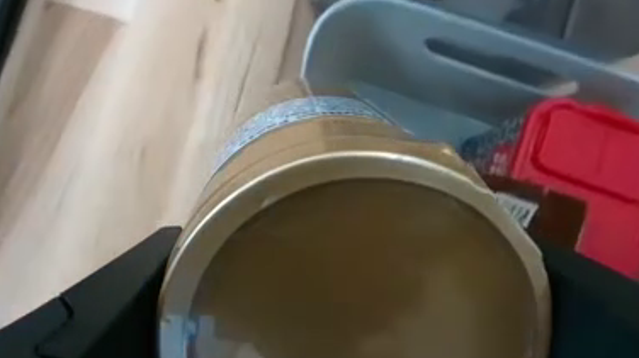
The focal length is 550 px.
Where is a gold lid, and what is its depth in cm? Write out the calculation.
Location: (356, 289)
Edges: (164, 298), (548, 301)
Size in the image = √((548 - 164)² + (301 - 298)²) = 384 px
Real size ≈ 5.5 cm
Depth = focal length · real size / size in the image = 550 · 5.5 / 384 = 7.9 cm
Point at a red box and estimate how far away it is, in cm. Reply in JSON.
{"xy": [593, 172], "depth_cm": 17.3}
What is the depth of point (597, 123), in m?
0.176
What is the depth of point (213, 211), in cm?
7.8
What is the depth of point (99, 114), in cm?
26.4
